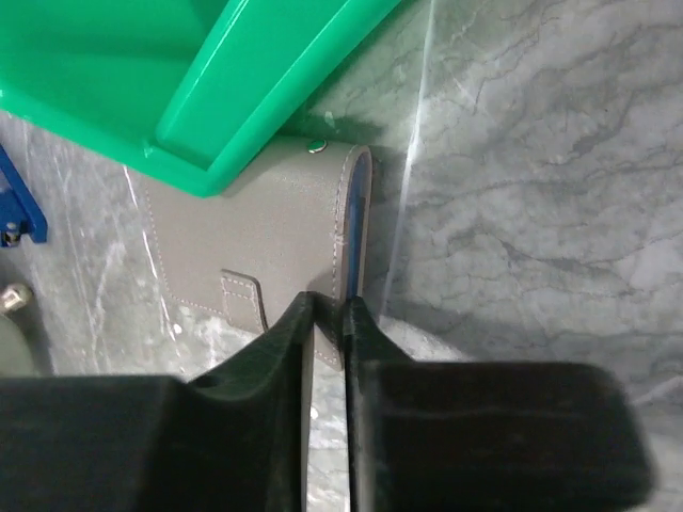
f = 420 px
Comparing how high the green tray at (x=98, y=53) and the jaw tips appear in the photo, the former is higher.
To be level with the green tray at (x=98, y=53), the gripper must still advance 54 millimetres.
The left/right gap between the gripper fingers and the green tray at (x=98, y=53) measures 79 millimetres to the left.
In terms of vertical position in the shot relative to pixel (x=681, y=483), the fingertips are further up.
